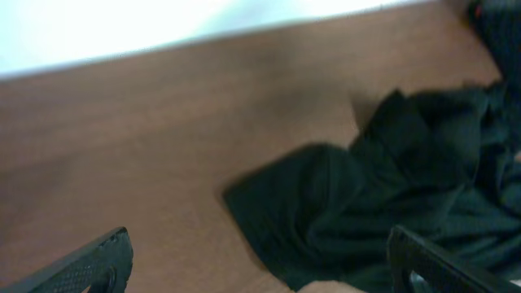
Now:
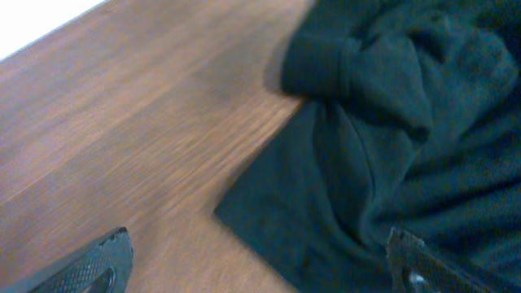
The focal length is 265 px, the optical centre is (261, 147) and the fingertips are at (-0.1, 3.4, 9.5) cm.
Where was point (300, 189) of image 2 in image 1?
[279, 200]
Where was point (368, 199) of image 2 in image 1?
[317, 219]
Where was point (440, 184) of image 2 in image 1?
[363, 223]
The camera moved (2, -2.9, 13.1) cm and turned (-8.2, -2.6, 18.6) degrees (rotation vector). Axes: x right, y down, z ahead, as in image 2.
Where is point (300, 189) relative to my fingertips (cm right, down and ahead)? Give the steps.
Same point in image 1: (279, 200)
Lens distortion: small
With the camera's turn undone = (279, 200) rotated by (8.2, 2.6, -18.6) degrees = (300, 152)
Disparity in y = 152 - 189 = -37 px
Pixels from centre = 152 - 147 = 5 px
Depth = (focal length * move down - pixels from centre * move ahead) / disparity = (265 * (-2.9) - 5 * 13.1) / (-37) = (-768.5 - 65.5) / (-37) = -834 / (-37) = 22.5 cm
Right of the camera = (x - centre x) * depth / focal length = (300 - 261) * 22.5 / 265 = 3.3 cm
Down from the camera = (y - centre y) * depth / focal length = (189 - 147) * 22.5 / 265 = 3.6 cm
From the fingertips = (right, down, depth) - fingertips = (3.3, 3.6, 22.5) - (-0.1, 3.4, 9.5) = (3.4, 0.2, 13.0) cm
Between the fingers? no
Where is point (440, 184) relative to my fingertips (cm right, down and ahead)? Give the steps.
Same point in image 1: (363, 223)
Lens distortion: small
With the camera's turn undone = (363, 223) rotated by (8.2, 2.6, -18.6) degrees = (388, 147)
Disparity in x = 388 - 440 = -52 px
Pixels from centre = 388 - 261 = 127 px
Depth = (focal length * move right - pixels from centre * move ahead) / disparity = (265 * 2 - 127 * 13.1) / (-52) = (530 - 1663.7) / (-52) = -1133.7 / (-52) = 21.8 cm
Right of the camera ≈ 15.0 cm
Down from the camera ≈ 3.1 cm
From the fingertips = (right, down, depth) - fingertips = (15.0, 3.1, 21.8) - (-0.1, 3.4, 9.5) = (15.1, -0.3, 12.3) cm
Between the fingers? no
